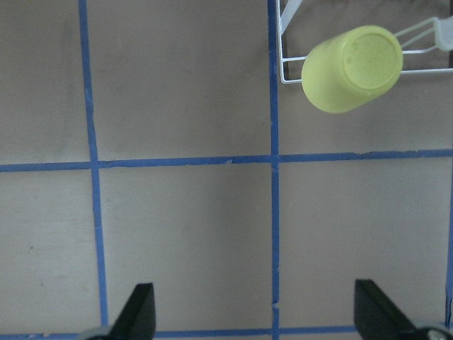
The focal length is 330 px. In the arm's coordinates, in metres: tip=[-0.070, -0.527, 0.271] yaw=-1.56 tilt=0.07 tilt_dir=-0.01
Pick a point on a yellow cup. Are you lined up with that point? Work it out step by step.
Yellow cup: at (352, 67)
Spot straight below the gripper: (237, 205)
Error right in the picture ≈ 0.091 m
Error up in the picture ≈ 0.134 m
Picture right, in the arm's axes = (cos(yaw), sin(yaw)) = (cos(-1.56), sin(-1.56)) = (0.011, -1.000)
Picture up, in the arm's axes = (-sin(yaw), cos(yaw)) = (1.000, 0.011)
Move = error right × picture right + error up × picture up = 0.091 × (0.011, -1.000) + 0.134 × (1.000, 0.011) = (0.135, -0.090) m
Goal = tip + move = (-0.070, -0.527) + (0.135, -0.090) = (0.065, -0.617) m
Distance to move = √(0.135² + (-0.090)²) = 0.162 m
Lined up (within 0.02 m)? 0.162 ≥ 0.02, so no
